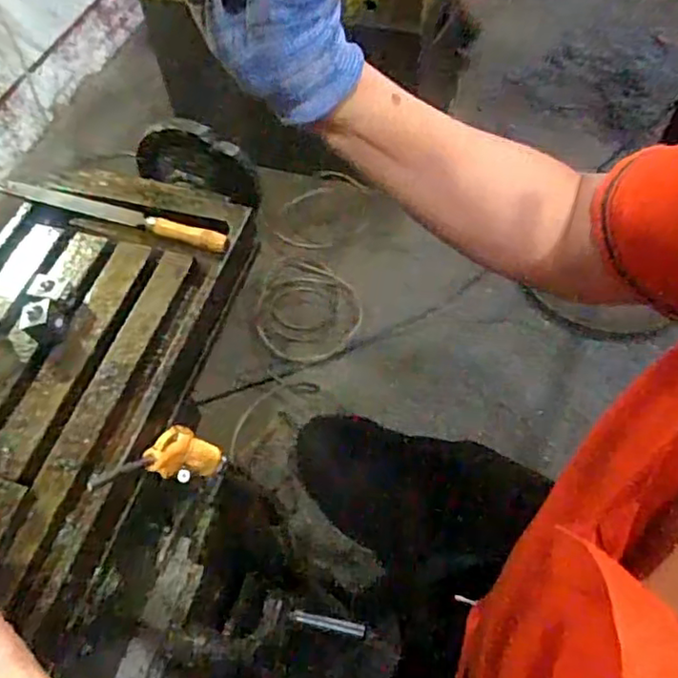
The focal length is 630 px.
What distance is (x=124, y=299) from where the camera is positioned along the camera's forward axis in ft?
1.930

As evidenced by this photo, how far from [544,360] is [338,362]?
20.11 inches

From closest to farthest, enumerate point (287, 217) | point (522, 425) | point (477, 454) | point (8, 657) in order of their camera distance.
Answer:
point (8, 657) < point (477, 454) < point (522, 425) < point (287, 217)

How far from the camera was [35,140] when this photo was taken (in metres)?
2.072

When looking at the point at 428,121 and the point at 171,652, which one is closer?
the point at 428,121

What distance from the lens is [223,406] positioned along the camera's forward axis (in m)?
1.491

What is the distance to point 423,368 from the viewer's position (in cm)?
160.2

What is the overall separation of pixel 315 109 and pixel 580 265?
0.196 m

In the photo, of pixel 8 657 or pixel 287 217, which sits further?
pixel 287 217

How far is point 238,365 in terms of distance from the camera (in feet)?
5.094

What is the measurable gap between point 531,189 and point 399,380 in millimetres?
1224

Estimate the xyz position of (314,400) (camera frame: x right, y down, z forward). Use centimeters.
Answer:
(-5.7, 14.4, 145.8)

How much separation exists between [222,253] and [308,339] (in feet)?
3.316

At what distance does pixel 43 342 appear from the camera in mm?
558

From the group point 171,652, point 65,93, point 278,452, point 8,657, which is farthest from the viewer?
point 65,93

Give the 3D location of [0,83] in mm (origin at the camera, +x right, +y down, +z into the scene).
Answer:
(-1031, -777, 1940)

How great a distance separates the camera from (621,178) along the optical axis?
0.360 m

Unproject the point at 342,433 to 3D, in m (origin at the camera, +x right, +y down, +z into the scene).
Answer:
(0.005, 0.113, 0.751)

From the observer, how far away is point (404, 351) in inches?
63.89

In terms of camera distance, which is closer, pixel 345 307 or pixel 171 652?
pixel 171 652

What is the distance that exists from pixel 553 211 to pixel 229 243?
0.320m

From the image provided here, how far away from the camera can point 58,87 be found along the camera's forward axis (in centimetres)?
212.0

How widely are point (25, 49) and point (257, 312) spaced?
1178 mm
